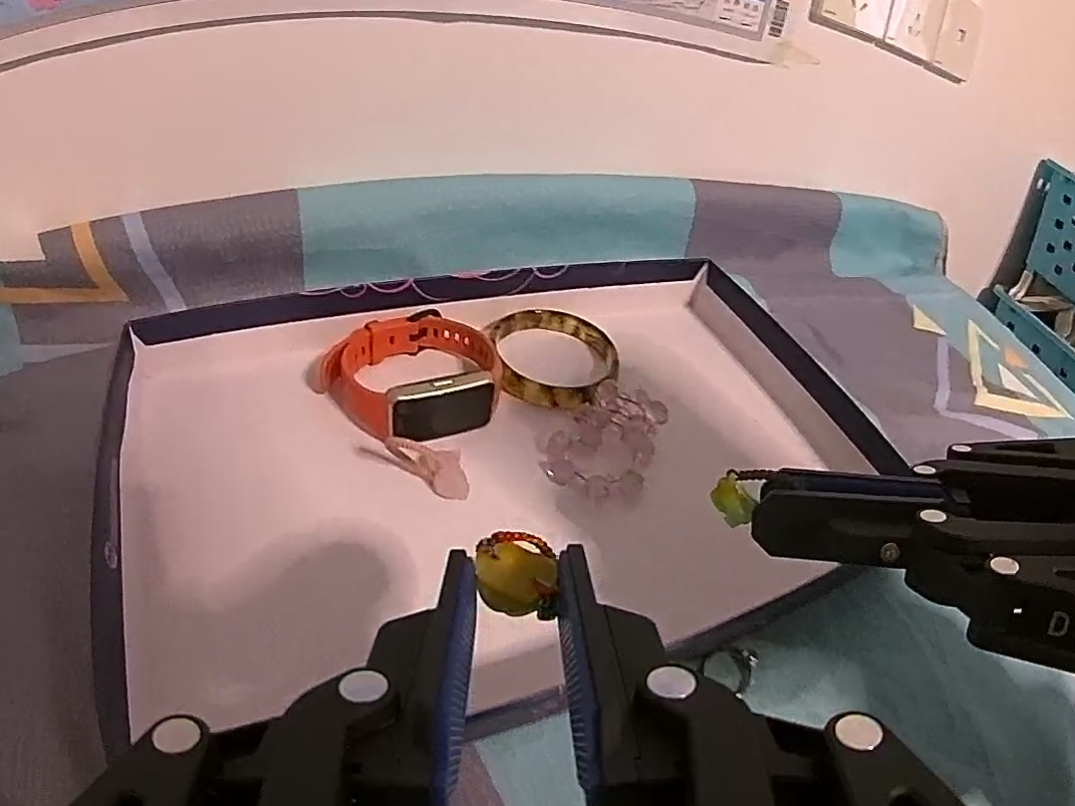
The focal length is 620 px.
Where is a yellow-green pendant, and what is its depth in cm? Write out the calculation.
Position in the image: (510, 575)
Edges: (514, 618), (518, 531)
Apparent span = sqrt((518 - 514)^2 + (618 - 531)^2) = 87 px
Actual span ≈ 1.9 cm
Distance from the camera = focal length * actual span / apparent span = 620 * 1.9 / 87 = 13.5 cm
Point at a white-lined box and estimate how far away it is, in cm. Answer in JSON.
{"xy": [769, 334], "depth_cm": 29.4}
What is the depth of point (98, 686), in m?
0.12
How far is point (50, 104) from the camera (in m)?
0.21
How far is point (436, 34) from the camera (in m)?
0.27
